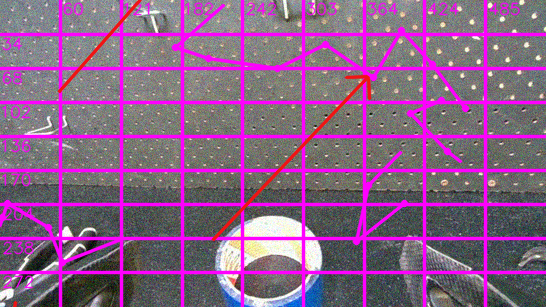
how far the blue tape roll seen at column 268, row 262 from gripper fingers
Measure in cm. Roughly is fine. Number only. 20
